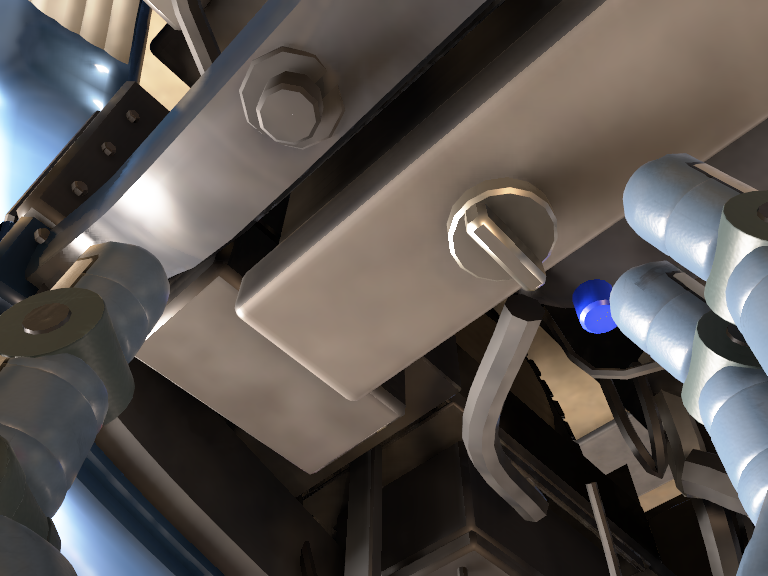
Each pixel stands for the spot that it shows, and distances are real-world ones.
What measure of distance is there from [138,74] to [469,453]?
513mm

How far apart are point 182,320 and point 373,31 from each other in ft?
0.74

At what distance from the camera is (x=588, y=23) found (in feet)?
1.02

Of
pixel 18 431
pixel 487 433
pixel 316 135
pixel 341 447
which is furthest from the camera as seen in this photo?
pixel 341 447

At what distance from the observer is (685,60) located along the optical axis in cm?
32.0

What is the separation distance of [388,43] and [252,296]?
0.521 ft

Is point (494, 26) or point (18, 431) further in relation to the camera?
point (494, 26)

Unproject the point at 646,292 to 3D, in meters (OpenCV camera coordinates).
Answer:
(0.041, 0.001, 0.114)

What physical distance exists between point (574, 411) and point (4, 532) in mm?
1947

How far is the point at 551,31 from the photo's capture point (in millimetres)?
324

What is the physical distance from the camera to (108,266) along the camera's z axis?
11.1 cm

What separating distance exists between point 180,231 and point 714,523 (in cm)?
47.9

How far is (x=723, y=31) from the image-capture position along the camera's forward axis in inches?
12.32

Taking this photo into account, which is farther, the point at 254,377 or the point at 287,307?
the point at 254,377

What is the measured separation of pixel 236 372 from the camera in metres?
0.47

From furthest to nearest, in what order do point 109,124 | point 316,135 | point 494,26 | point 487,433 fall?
point 109,124, point 487,433, point 494,26, point 316,135

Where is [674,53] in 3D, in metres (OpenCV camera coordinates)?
(0.127, -0.102, 0.318)

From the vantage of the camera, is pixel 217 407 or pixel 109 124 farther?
pixel 109 124

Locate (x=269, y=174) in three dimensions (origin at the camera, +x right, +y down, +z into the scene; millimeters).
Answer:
(-54, -54, 347)

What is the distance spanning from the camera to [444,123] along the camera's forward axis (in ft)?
1.14

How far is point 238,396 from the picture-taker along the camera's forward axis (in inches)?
19.17

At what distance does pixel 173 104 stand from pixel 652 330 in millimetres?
1450

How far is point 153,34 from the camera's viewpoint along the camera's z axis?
4.459ft
